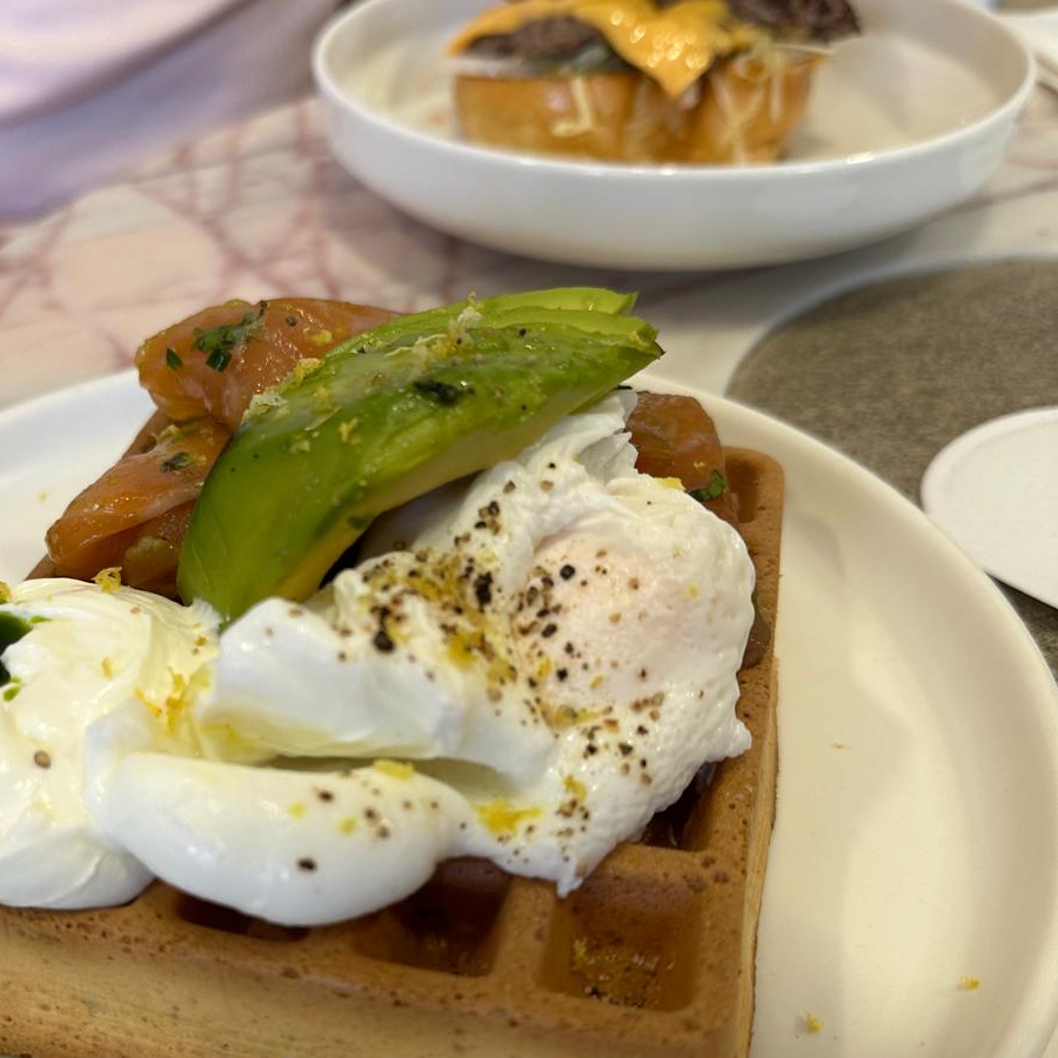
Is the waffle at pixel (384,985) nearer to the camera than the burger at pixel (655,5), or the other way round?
The waffle.
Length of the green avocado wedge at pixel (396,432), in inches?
3.6 in.
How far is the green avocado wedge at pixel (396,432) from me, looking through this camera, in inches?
13.3 in.
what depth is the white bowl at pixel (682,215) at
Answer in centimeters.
50.3 cm.
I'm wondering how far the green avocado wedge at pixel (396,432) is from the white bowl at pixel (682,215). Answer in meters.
0.196 m.
